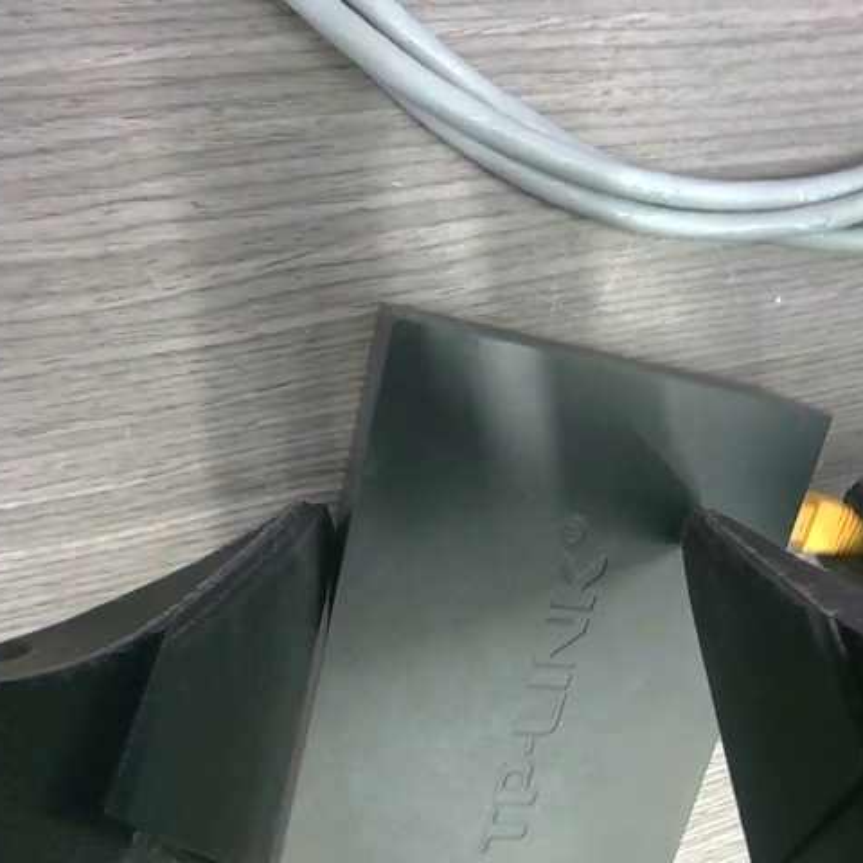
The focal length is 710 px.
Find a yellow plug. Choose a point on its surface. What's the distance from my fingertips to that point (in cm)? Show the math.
Where the fingertips would meet: at (507, 522), depth ≈ 14.9 cm
Yellow plug: at (827, 529), depth ≈ 17.5 cm
Forward = object depth - fingertip depth = 17.5 - 14.9 = 2.6 cm
Right of the fingertips ≈ 7.9 cm
Down from the fingertips ≈ 0.5 cm
Total distance = √(forward² + right² + down²) = √(2.6² + 7.9² + 0.5²) = 8.3 cm
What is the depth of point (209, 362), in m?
0.140
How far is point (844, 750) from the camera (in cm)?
7.8
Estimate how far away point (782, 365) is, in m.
0.180
